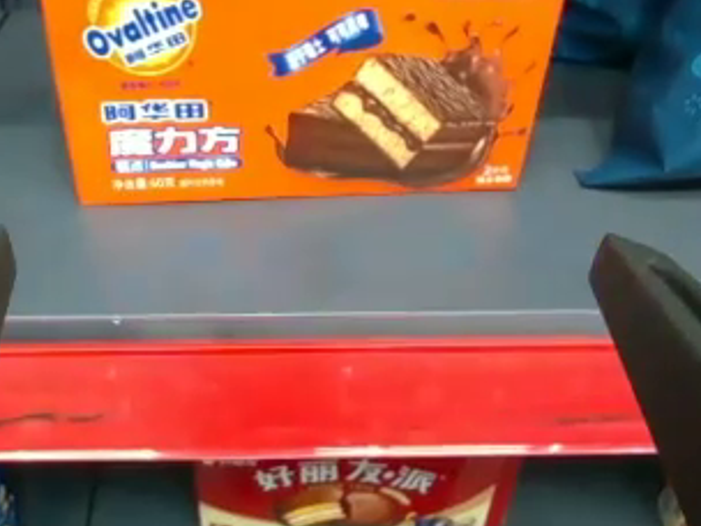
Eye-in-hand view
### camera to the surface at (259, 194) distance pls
30.4 cm.

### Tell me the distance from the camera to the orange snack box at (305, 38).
26.8 cm.

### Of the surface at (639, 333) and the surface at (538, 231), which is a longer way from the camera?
The surface at (538, 231).

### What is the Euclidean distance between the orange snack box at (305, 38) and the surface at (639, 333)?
18.6 cm.

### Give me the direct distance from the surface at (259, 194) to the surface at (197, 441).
10.3 cm.

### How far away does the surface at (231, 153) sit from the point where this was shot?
29.1 cm.

